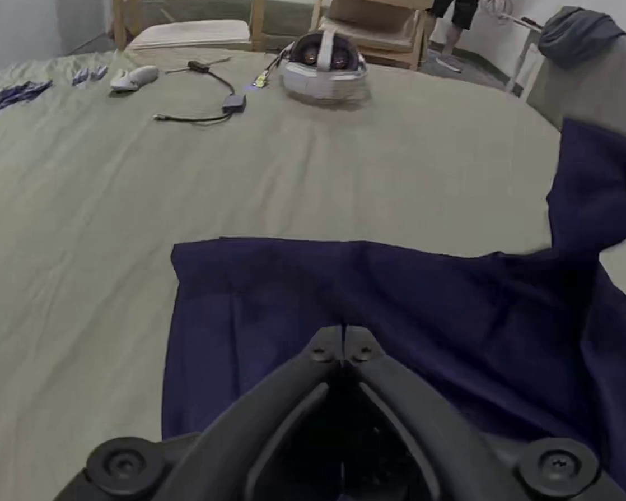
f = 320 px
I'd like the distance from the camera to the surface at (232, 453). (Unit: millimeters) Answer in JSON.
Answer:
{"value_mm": 61}
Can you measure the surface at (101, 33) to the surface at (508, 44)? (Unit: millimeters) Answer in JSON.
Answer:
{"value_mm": 4291}
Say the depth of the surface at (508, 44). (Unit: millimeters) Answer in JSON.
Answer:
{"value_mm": 2395}
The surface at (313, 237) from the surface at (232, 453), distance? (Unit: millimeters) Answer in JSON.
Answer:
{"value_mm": 308}
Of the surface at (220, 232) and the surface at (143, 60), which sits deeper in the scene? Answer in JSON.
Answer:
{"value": "surface at (143, 60)"}
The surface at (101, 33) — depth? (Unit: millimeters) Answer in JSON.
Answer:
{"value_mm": 2273}
